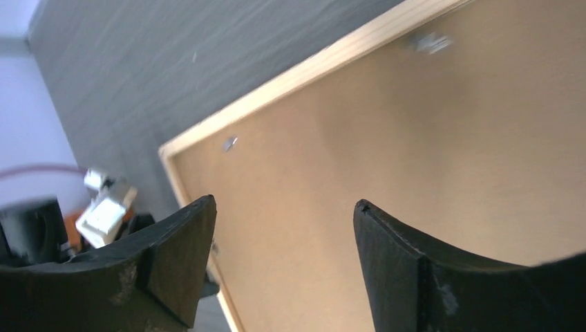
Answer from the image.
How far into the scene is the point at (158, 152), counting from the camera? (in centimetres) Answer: 39.7 cm
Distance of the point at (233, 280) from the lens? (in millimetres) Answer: 379 mm
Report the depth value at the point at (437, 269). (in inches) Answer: 2.7 in
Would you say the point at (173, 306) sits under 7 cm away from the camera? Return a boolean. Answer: False
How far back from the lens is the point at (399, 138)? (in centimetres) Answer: 20.5 cm
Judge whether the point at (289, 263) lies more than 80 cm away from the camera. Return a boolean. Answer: False
